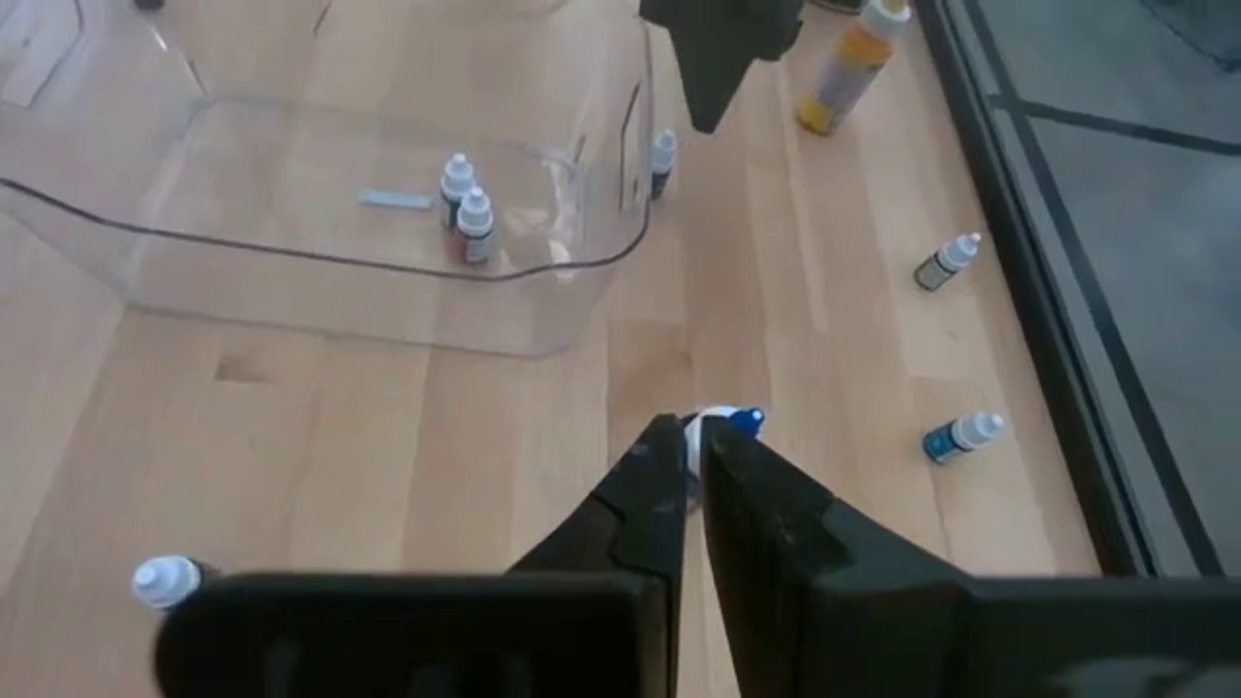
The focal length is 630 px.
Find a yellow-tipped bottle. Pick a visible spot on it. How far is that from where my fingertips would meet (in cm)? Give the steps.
Where the fingertips would meet: pixel (681, 457), depth ~ 10.9 cm
Yellow-tipped bottle: pixel (852, 70), depth ~ 41.6 cm
Forward = object depth - fingertip depth = 41.6 - 10.9 = 30.7 cm
Right of the fingertips ~ 14.4 cm
Down from the fingertips ~ -20.4 cm
Total distance = sqrt(forward**2 + right**2 + down**2) = sqrt(30.7**2 + 14.4**2 + (-20.4)**2) = 39.6 cm
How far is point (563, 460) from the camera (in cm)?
30.1
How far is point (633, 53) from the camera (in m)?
0.451
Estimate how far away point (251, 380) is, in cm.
28.4
